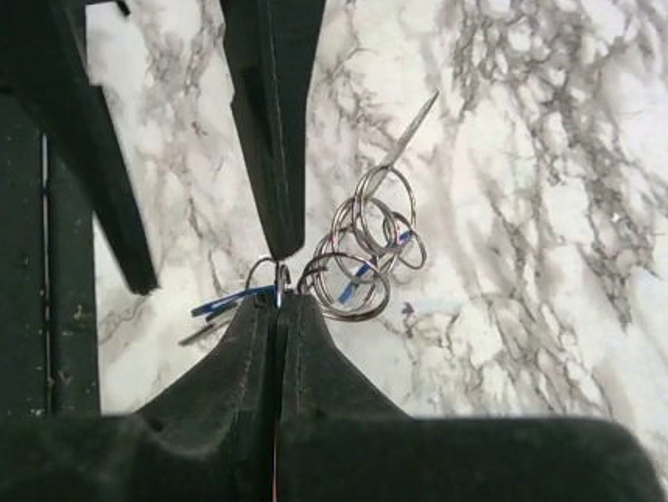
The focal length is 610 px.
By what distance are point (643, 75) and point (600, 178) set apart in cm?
12.4

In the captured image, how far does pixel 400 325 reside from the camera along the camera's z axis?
0.429 meters

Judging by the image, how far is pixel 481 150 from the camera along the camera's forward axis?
1.596 ft

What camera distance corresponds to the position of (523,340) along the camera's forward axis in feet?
1.462

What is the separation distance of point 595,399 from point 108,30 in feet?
1.475

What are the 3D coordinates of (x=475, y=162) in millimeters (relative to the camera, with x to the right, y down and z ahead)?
(111, -69, 482)

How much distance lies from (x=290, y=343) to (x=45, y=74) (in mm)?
66

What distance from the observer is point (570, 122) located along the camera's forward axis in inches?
20.21

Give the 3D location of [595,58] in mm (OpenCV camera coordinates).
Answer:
(232, -171, 541)

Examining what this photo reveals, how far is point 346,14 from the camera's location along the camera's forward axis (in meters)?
0.498

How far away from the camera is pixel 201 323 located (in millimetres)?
400

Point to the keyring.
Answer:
[369, 247]

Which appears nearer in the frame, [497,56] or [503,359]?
[503,359]

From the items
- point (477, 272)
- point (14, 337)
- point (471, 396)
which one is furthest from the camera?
point (477, 272)

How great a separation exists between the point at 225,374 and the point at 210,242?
1.092 feet

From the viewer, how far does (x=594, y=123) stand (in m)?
0.519

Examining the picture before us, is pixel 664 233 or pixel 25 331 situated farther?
pixel 664 233

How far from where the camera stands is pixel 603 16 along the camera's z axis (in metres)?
0.558
